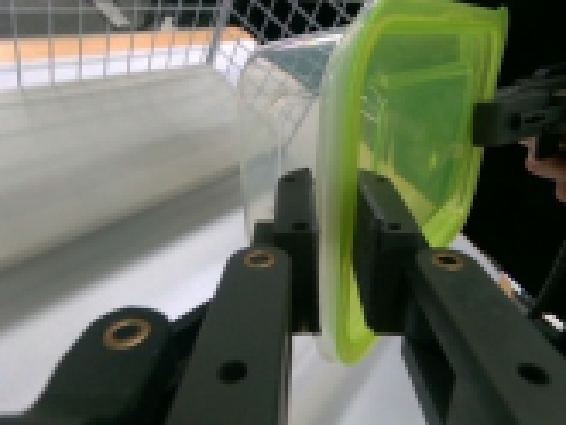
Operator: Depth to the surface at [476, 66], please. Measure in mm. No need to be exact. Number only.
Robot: 187
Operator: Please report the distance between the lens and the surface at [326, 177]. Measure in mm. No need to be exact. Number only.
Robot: 101
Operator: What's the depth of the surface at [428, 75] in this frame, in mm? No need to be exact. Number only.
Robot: 176
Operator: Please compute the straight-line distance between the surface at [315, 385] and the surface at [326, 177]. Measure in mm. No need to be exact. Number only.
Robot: 244
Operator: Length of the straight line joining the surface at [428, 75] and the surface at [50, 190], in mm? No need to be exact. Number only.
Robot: 289
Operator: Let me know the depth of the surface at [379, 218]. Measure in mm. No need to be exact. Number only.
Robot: 86
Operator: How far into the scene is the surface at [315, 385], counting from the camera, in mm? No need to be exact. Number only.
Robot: 298
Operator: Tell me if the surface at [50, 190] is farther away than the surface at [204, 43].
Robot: no
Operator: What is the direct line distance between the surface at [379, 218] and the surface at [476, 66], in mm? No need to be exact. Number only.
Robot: 148
